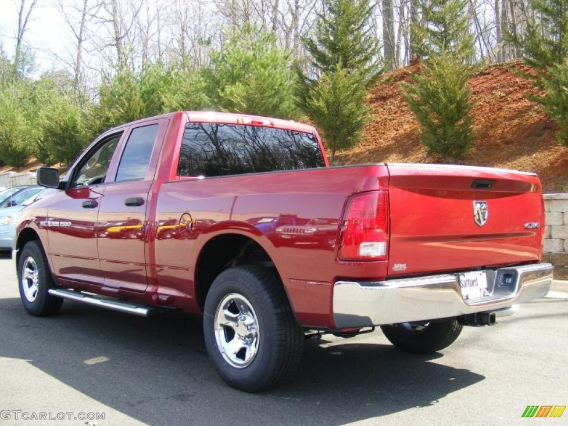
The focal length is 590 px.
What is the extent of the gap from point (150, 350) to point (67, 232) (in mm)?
1546

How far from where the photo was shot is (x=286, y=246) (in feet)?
12.2

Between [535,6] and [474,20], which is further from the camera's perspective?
[474,20]

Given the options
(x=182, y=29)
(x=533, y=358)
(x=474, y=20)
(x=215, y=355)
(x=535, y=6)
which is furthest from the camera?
(x=182, y=29)

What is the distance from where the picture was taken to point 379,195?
3.41 m

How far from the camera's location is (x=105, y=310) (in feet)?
23.4

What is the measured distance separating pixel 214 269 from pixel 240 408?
3.95 feet

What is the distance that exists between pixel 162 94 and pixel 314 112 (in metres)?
8.51

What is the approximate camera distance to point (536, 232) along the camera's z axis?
4.36m

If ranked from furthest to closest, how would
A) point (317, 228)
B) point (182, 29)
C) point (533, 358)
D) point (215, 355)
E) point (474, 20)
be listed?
point (182, 29) → point (474, 20) → point (533, 358) → point (215, 355) → point (317, 228)

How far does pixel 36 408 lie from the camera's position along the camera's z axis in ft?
12.7

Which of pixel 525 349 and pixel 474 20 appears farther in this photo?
pixel 474 20

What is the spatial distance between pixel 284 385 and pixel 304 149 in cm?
239

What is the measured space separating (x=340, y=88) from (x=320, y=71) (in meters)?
2.47

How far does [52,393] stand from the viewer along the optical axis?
4144 mm

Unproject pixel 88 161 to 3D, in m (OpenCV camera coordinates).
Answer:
(-2.01, -0.53, 6.04)

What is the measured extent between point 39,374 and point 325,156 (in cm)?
320

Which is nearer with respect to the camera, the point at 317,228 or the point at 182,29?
the point at 317,228

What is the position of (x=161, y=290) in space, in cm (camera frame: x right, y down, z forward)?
(-100, 63, 479)

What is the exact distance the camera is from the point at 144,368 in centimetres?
472

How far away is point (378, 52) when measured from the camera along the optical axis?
56.9 ft

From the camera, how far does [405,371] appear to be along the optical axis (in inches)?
183

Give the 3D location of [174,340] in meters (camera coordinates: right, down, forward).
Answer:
(-1.05, 1.22, 5.62)
